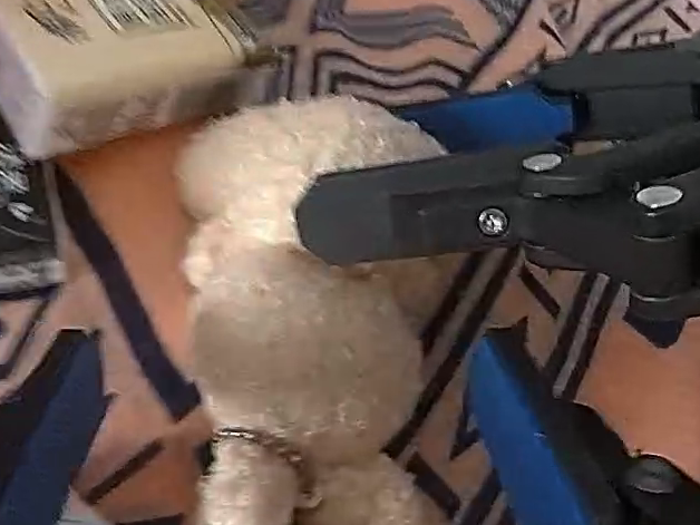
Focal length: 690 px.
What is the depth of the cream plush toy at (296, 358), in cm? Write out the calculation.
Physical span ≈ 4.9 cm
Endpoints: (190, 358), (423, 358)
Apparent span = 423 - 190 = 233 px
Distance = focal length × physical span / apparent span = 690 × 4.9 / 233 = 14.5 cm
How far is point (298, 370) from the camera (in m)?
0.13
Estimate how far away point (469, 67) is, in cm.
24.3
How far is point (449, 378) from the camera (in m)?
0.17
